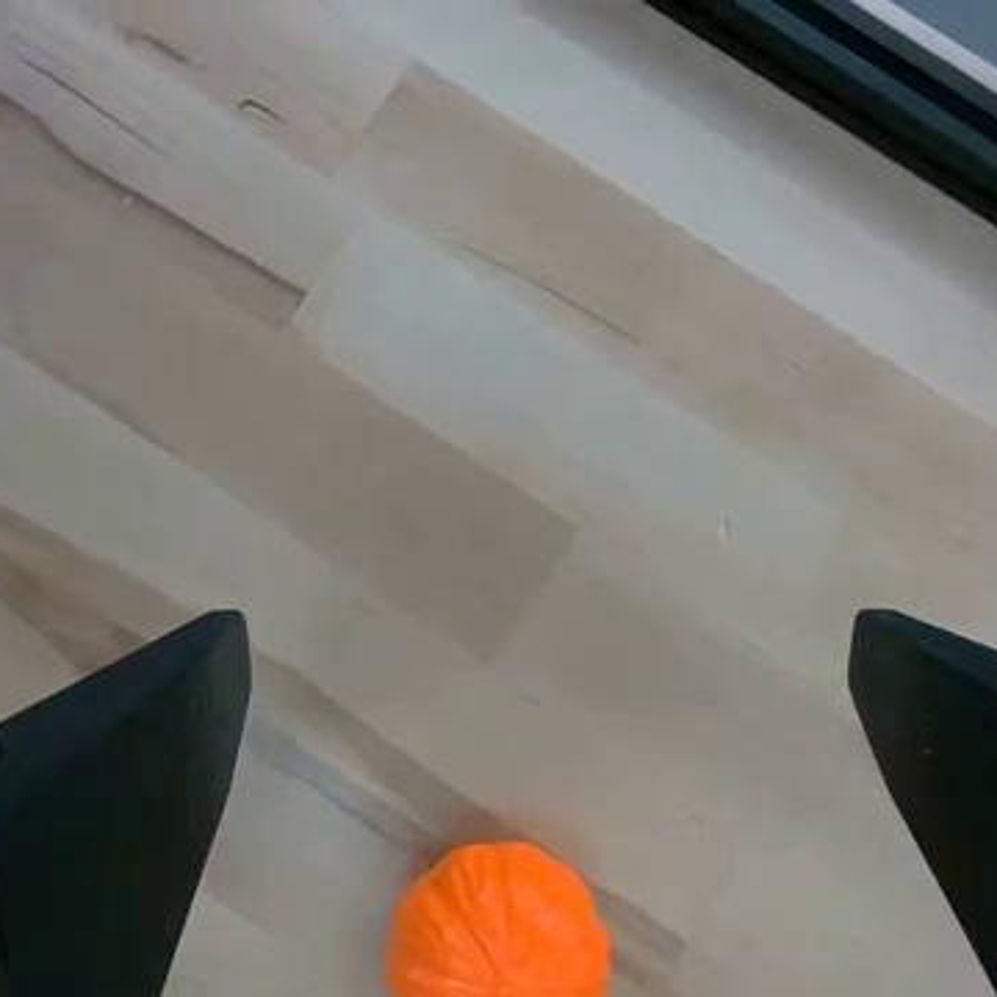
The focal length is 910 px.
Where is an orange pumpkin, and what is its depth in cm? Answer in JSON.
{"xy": [499, 937], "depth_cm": 20.0}
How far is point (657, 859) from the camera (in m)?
0.235
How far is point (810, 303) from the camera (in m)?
0.254
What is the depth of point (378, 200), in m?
0.253
